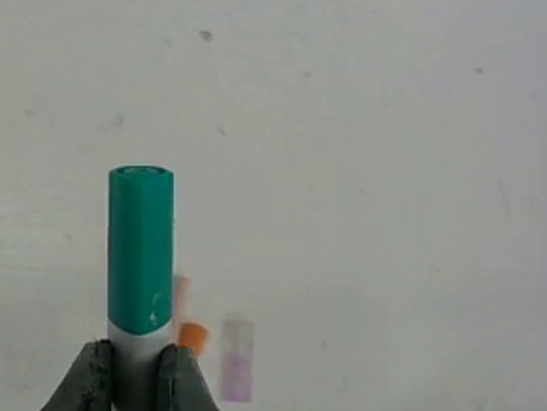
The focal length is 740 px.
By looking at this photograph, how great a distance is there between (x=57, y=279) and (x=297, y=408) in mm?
154

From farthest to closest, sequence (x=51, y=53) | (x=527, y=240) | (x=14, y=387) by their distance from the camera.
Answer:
(x=527, y=240) → (x=51, y=53) → (x=14, y=387)

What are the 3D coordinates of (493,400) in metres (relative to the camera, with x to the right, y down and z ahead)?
(0.148, 0.133, 0.512)

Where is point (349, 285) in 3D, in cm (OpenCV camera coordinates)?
(4.2, 4.5, 42.1)

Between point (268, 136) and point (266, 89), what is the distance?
25 mm

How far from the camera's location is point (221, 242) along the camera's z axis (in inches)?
14.12

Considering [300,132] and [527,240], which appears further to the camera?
[527,240]

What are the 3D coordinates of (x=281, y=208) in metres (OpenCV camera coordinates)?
(0.004, 0.002, 0.389)

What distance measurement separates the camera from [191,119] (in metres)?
0.353

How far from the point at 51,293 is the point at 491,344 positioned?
332mm

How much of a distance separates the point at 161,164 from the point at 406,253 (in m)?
0.186

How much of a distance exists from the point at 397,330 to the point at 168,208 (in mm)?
337

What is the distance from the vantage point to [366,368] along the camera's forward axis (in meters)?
0.426

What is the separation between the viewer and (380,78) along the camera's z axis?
458 millimetres

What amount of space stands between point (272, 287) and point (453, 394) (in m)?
0.173

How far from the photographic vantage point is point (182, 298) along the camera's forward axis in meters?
0.339

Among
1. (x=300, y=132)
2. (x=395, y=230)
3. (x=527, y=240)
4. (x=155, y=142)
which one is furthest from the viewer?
(x=527, y=240)

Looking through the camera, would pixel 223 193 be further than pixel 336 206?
No

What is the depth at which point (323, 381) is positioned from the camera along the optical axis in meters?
0.400

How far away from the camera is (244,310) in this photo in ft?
1.196

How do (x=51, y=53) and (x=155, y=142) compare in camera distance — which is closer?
(x=51, y=53)

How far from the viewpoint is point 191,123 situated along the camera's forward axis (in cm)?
35.3

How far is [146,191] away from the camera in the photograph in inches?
5.03
